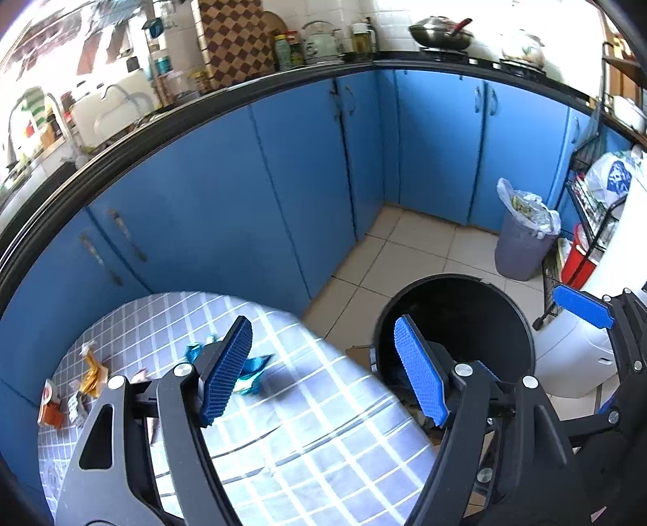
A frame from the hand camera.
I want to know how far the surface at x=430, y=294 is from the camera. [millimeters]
335 mm.
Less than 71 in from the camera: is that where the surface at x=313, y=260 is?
Yes.
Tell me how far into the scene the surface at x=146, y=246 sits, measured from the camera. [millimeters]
355 mm.
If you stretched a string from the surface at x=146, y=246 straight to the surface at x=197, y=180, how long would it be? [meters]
0.15 m.
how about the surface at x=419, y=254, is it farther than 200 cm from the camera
No.
